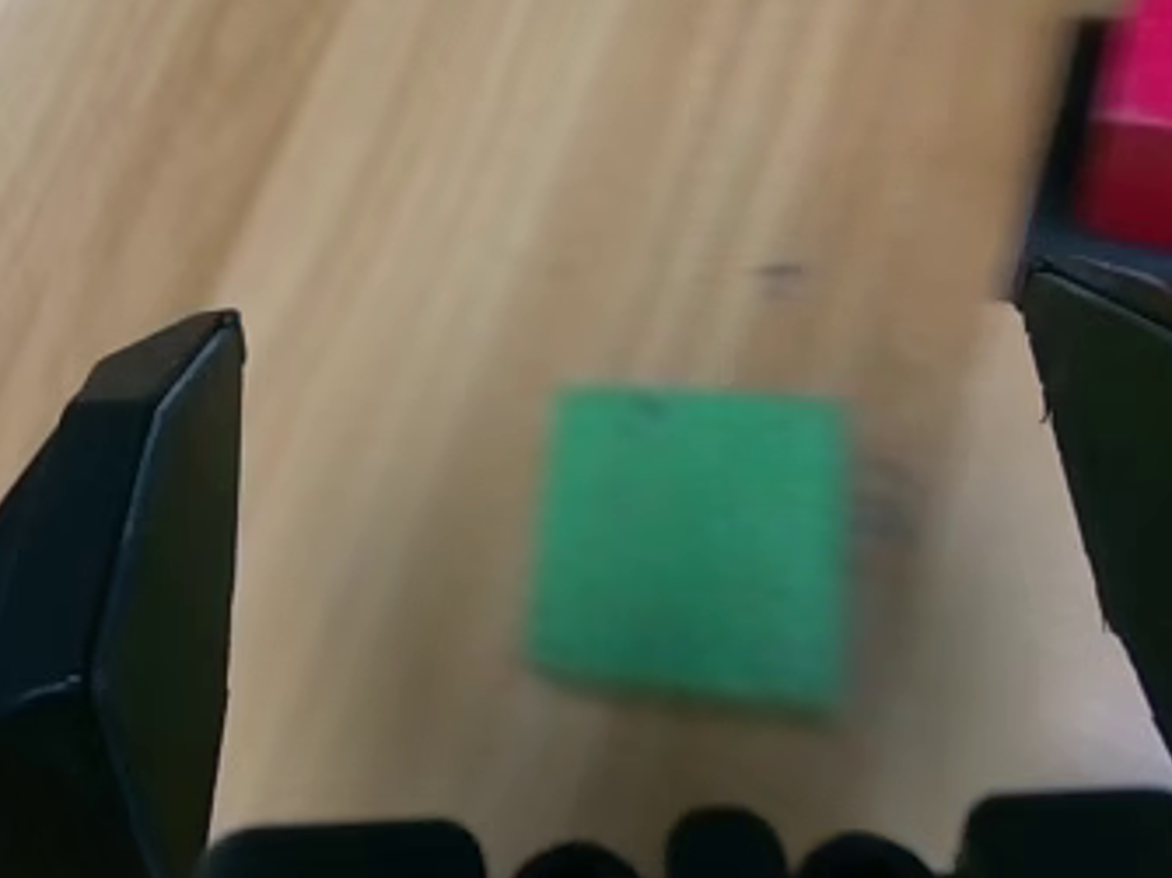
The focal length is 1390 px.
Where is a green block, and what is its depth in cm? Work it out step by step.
Position in the image: (694, 550)
Edge pixels: (536, 524), (859, 563)
Size in pixels = √((859 − 536)² + (563 − 524)²) = 325 px
Real size ≈ 5.2 cm
Depth = focal length × real size ÷ size in pixels = 1390 × 5.2 ÷ 325 = 22.2 cm
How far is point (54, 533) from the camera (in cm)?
8.9
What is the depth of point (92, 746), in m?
0.079
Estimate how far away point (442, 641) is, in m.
0.230
